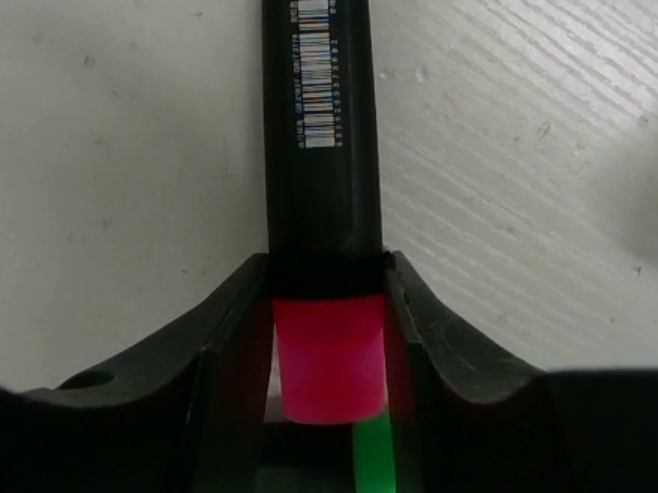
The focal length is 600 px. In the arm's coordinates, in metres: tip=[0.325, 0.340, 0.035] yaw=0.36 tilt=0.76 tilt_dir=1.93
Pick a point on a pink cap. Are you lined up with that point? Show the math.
Pink cap: pixel (330, 360)
Spot straight below the gripper: (329, 265)
Gap right in the picture ≈ 0.001 m
Gap up in the picture ≈ -0.018 m
Picture right, in the arm's axes = (cos(yaw), sin(yaw)) = (cos(0.36), sin(0.36)) = (0.936, 0.352)
Picture up, in the arm's axes = (-sin(yaw), cos(yaw)) = (-0.352, 0.936)
Move = gap right · picture right + gap up · picture up = 0.001 · (0.936, 0.352) + (-0.018) · (-0.352, 0.936) = (0.007, -0.016) m
Target = tip + move = (0.325, 0.340) + (0.007, -0.016) = (0.332, 0.324) m
Distance to move = √(0.007² + (-0.016)²) = 0.017 m
Lined up (within 0.02 m)? 0.017 < 0.02, so yes
